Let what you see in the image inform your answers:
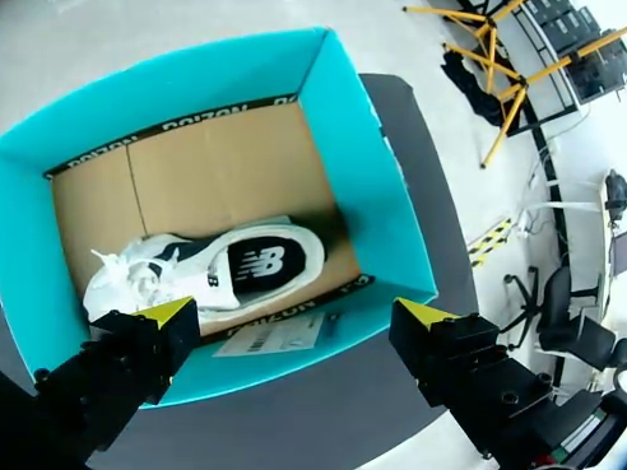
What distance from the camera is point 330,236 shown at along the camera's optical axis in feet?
1.189

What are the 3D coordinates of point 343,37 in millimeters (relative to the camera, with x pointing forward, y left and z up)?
(1257, -194, 1134)

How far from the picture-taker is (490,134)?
62.88 inches

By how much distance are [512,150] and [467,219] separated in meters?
0.933

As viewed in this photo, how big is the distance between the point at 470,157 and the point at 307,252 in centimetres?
170.6

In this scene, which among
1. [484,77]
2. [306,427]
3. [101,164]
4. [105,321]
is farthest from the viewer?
[484,77]

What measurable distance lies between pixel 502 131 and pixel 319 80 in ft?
5.616

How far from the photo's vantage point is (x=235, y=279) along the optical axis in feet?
0.947

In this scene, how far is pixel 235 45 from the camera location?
194mm

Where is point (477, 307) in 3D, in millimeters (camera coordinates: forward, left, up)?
(465, -333, -155)

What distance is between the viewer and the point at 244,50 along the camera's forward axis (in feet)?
0.677

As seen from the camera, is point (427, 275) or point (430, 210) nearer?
point (427, 275)

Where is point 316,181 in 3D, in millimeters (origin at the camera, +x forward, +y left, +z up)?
(360, -4, 72)

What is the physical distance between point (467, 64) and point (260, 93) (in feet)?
7.037

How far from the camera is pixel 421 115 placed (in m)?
0.434

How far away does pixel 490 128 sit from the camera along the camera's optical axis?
63.23 inches

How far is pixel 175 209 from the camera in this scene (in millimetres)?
308

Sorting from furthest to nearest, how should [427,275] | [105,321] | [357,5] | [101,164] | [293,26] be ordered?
[357,5]
[293,26]
[101,164]
[427,275]
[105,321]

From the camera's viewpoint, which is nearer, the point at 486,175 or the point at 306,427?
the point at 306,427

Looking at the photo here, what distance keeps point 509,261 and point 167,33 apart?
2.607m

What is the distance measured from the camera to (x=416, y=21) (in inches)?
57.16

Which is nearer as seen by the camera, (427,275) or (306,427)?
(427,275)

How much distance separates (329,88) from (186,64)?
0.508ft
